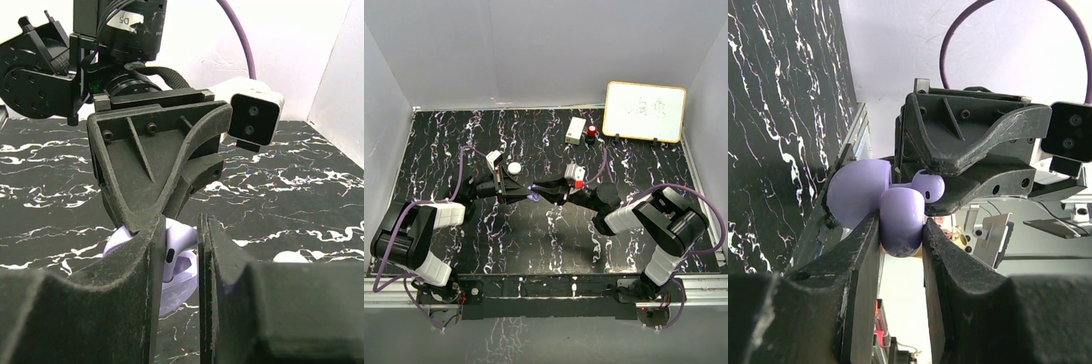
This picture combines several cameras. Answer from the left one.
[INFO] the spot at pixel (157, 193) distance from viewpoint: 17 centimetres
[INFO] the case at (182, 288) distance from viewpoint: 16 centimetres
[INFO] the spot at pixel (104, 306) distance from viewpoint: 5 centimetres
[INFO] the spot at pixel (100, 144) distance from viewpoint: 18 centimetres
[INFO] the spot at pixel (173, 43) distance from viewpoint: 63 centimetres
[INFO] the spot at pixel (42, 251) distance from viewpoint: 36 centimetres
